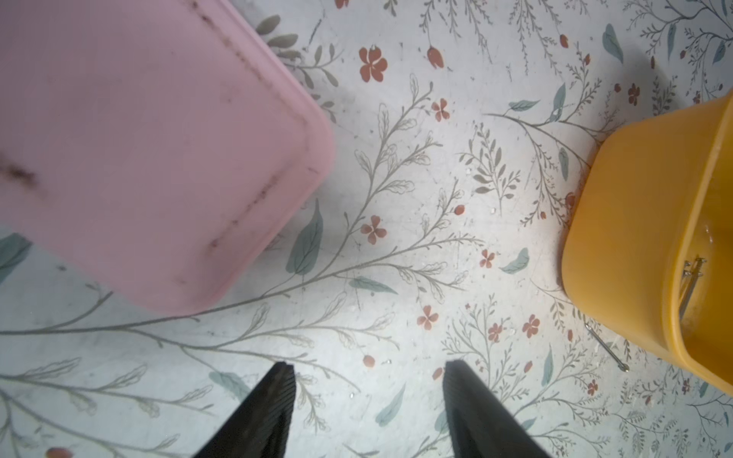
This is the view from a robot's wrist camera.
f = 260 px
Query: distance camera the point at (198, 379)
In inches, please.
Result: 4.5
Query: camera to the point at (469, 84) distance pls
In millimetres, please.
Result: 153
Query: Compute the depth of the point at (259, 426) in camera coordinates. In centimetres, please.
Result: 6.6
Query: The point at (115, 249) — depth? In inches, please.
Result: 3.0
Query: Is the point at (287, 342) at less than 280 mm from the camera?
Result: Yes.
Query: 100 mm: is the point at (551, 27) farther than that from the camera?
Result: Yes.
